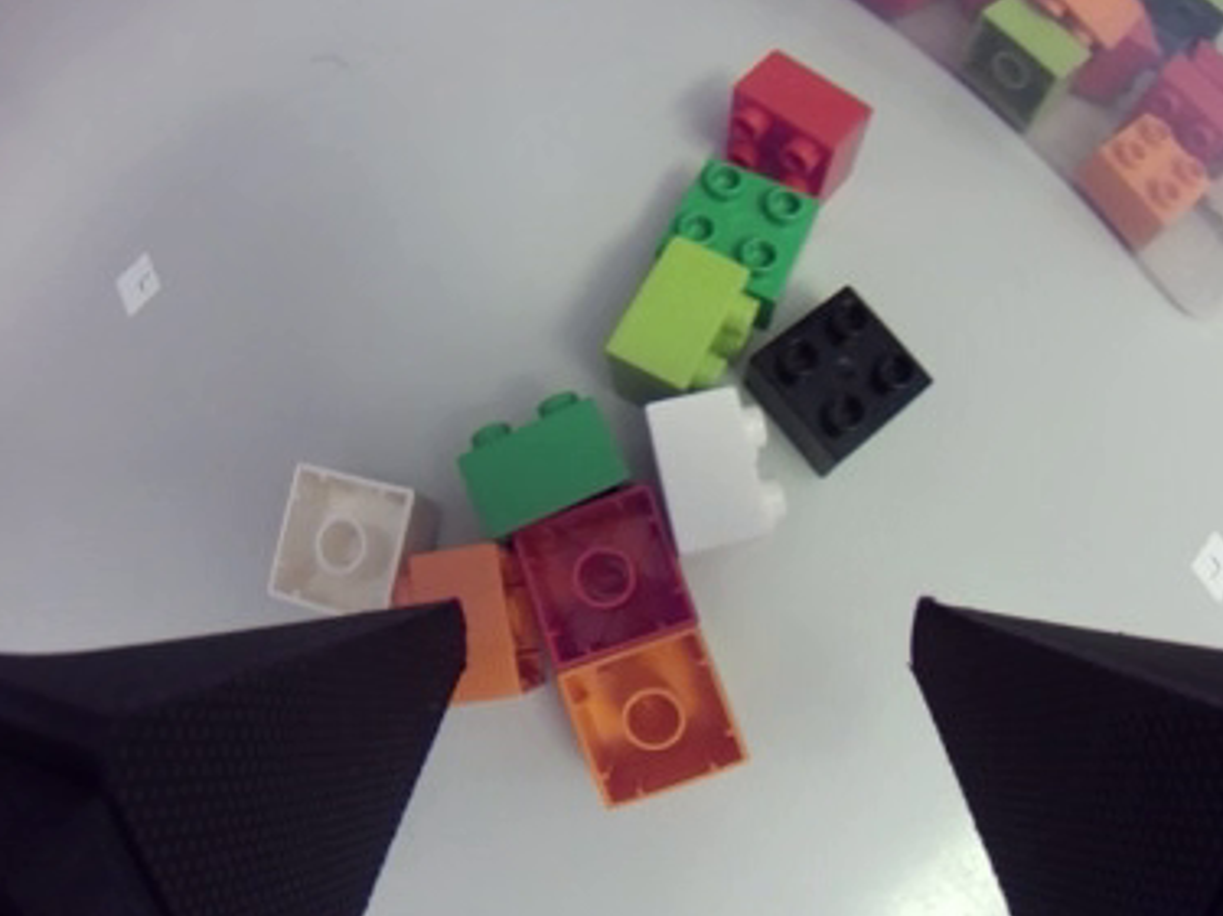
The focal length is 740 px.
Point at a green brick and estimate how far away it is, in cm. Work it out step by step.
Position in the image: (536, 467)
Edges: (468, 494), (607, 430)
Span in pixels = √((607 - 468)² + (494 - 430)²) = 153 px
Real span ≈ 3.2 cm
Distance from the camera = focal length × real span / span in pixels = 740 × 3.2 / 153 = 15.5 cm
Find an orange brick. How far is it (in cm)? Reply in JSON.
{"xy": [1136, 177], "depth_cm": 17.7}
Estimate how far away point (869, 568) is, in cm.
17.6
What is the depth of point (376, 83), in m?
0.21
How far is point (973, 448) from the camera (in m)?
0.18
